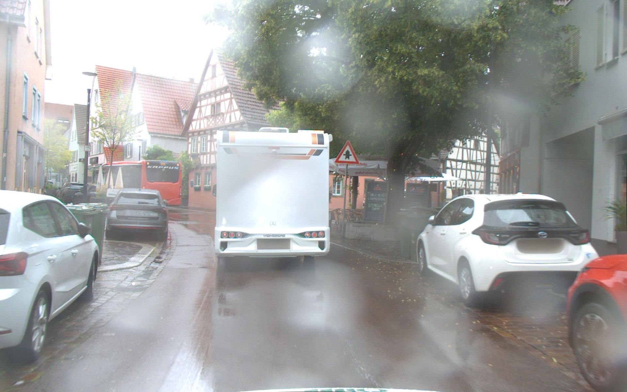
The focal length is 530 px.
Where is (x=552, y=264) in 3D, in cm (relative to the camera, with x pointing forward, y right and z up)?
(675, 299, -87)

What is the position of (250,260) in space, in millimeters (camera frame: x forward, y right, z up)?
(9784, -1267, -1201)

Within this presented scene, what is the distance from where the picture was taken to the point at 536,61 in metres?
12.2

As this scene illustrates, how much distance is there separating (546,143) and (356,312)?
8104 millimetres

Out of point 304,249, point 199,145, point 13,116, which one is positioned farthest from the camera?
point 199,145

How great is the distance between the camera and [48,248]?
5.08 metres

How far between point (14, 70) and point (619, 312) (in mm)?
18667

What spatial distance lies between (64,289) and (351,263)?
5867 mm

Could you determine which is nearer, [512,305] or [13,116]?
[512,305]

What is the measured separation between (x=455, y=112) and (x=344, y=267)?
638cm

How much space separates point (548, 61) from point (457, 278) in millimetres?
6604

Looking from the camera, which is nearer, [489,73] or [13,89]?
[489,73]

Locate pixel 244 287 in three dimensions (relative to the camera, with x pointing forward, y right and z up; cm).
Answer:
(982, -138, -168)

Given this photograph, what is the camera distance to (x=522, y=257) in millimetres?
6825

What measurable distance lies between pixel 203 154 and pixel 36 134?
1652cm

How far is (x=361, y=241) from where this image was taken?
640 inches

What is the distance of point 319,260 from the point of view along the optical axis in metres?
10.0

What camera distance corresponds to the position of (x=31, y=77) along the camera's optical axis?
20.3 metres

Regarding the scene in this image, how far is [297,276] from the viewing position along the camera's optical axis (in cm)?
989

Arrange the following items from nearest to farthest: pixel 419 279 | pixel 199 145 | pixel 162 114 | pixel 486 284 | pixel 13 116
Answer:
pixel 486 284, pixel 419 279, pixel 13 116, pixel 199 145, pixel 162 114

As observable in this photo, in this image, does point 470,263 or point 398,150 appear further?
point 398,150

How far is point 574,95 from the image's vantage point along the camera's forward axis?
1279 centimetres

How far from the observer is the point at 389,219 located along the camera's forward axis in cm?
1709
